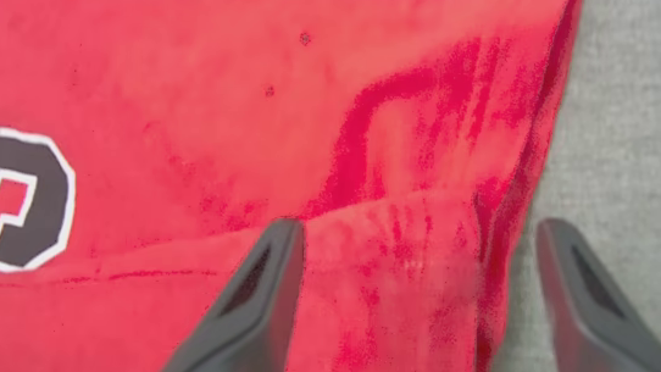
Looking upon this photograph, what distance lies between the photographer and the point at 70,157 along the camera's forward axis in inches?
7.72

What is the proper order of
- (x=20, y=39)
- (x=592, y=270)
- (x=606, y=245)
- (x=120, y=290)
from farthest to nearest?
(x=20, y=39)
(x=120, y=290)
(x=606, y=245)
(x=592, y=270)

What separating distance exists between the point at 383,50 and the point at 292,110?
3.0 cm

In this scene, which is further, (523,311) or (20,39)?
(20,39)

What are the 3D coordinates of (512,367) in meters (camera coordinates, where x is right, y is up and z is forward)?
(0.042, -0.042, 0.132)

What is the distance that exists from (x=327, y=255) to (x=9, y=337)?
105mm

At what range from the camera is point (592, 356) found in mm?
74

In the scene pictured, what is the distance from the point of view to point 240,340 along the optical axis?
81 millimetres

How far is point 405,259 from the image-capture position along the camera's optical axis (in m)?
0.14

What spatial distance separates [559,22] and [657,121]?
3.6 cm

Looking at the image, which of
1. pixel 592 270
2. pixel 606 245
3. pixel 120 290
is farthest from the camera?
pixel 120 290

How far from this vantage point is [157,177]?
180 millimetres

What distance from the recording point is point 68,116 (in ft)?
0.66

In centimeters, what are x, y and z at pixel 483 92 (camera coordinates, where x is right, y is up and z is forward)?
(3.9, 2.4, 14.8)

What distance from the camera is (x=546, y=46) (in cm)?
14.4

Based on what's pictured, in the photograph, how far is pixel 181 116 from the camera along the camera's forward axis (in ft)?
0.60

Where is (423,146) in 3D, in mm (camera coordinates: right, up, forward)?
(24, 10, 150)

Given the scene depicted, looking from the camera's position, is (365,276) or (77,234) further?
(77,234)

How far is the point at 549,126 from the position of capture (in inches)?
5.55

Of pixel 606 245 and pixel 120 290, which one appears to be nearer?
pixel 606 245

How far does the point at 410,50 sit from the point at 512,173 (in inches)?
1.75

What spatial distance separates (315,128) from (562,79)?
66 millimetres

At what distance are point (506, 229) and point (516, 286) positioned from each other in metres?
0.01
